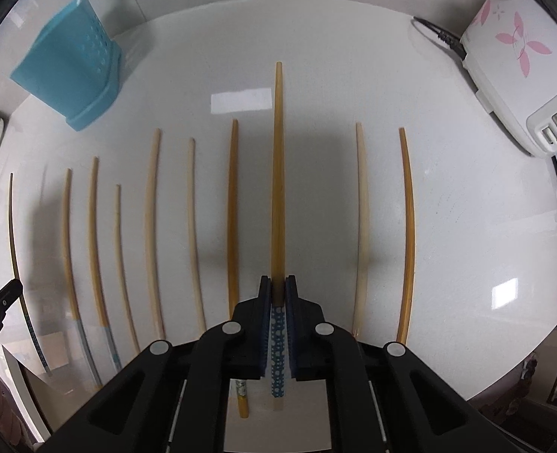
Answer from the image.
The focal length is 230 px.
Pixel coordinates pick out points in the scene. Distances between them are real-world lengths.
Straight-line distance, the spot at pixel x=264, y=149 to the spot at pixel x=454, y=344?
Looks like 9.1 in.
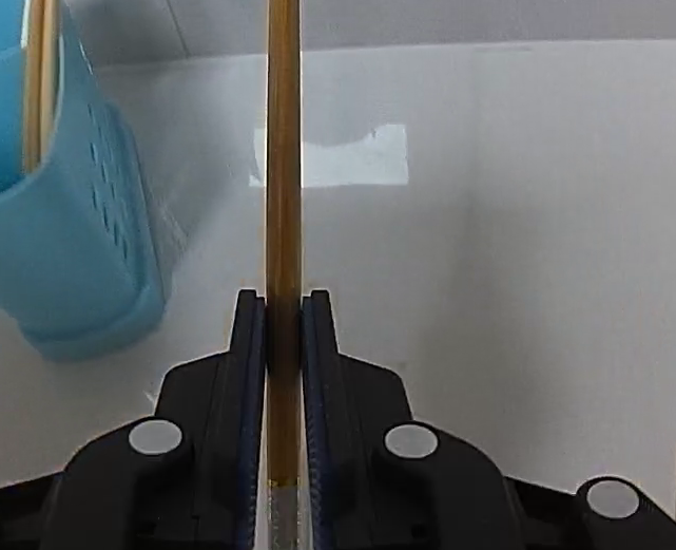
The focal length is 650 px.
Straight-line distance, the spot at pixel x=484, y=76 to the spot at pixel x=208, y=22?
Looks like 6.9 in.
